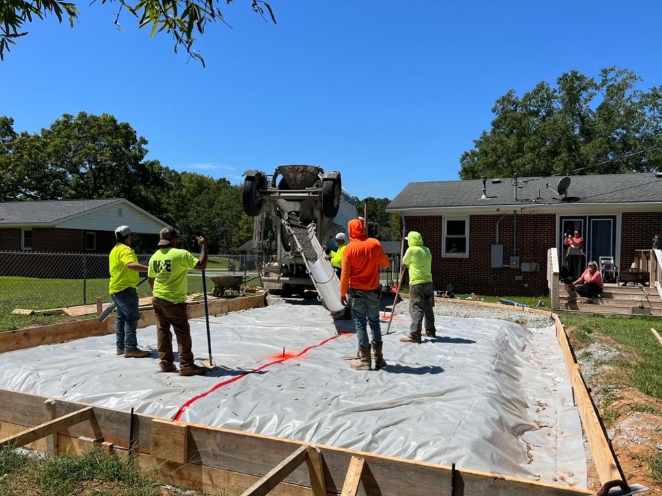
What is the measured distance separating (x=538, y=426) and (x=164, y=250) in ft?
14.2

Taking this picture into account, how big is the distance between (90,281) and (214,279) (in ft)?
32.4

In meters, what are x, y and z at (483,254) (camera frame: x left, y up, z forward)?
(-5.21, -0.23, 15.79)

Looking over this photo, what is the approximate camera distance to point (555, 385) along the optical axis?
5732 mm

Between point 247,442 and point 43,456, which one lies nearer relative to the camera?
point 247,442

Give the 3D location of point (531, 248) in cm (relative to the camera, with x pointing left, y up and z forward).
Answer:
(-661, 0, 1528)

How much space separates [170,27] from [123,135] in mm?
39968

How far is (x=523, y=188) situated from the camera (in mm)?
17287

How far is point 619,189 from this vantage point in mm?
15273

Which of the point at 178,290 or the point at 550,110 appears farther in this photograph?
the point at 550,110

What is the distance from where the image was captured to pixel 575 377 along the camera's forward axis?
16.0 feet

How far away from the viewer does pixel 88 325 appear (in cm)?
761

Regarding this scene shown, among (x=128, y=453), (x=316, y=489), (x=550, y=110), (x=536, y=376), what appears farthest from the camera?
(x=550, y=110)

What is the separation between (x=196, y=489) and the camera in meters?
3.38

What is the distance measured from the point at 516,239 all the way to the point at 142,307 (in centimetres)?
1179

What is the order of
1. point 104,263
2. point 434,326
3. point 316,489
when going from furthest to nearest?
point 104,263, point 434,326, point 316,489

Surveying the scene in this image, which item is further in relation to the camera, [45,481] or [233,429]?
[233,429]

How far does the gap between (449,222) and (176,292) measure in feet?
41.9

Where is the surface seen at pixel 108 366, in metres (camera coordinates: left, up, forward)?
(2.64, -1.41, 5.47)

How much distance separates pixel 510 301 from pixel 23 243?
25215 millimetres

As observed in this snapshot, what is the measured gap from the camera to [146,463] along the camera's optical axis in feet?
11.7

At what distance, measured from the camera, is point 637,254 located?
44.6 feet

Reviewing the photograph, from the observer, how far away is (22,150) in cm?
3711
